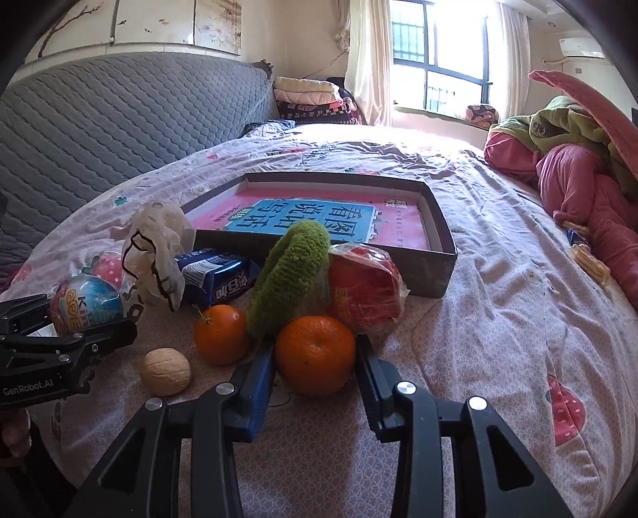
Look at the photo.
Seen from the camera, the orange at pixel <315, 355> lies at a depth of 9.8 centimeters.
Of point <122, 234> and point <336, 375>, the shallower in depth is point <336, 375>.
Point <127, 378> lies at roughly 11.7 centimeters from the camera.
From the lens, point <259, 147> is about 64.7 centimeters away.
